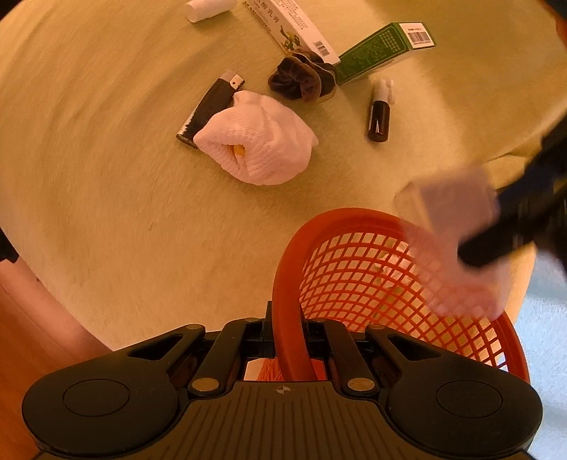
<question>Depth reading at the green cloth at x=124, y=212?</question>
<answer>6.9 inches.</answer>
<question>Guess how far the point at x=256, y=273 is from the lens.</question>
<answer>8.4 inches, roughly.</answer>
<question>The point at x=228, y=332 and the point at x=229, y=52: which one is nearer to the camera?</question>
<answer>The point at x=228, y=332.</answer>
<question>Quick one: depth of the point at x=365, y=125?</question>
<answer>Around 9.6 inches.</answer>
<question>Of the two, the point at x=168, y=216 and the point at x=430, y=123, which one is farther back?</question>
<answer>The point at x=430, y=123 is further away.</answer>
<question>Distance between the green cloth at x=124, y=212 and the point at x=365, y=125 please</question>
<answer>Looks like 10.3 inches.</answer>
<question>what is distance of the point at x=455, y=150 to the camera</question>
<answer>Approximately 12.5 inches.</answer>
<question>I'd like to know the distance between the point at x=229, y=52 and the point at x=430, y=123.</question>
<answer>They're about 12.6 inches apart.</answer>
